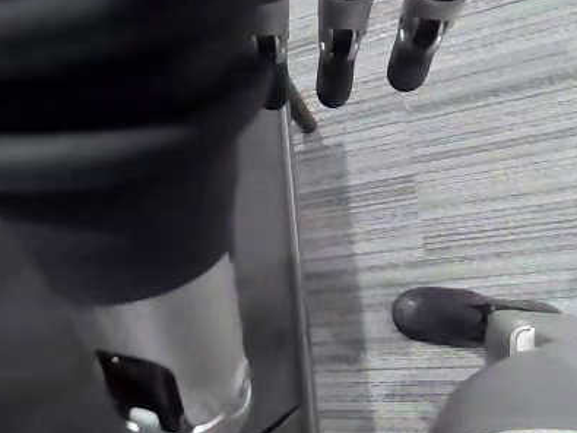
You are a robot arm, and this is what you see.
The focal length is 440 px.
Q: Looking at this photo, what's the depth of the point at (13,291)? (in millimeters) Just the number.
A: 124
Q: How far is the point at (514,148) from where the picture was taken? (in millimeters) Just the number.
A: 596
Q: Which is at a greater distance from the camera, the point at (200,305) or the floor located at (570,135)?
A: floor located at (570,135)
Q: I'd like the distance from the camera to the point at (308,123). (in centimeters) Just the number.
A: 68.9
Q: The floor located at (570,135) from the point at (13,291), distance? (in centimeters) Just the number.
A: 64.3
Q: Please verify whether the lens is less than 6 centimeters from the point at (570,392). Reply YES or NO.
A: NO
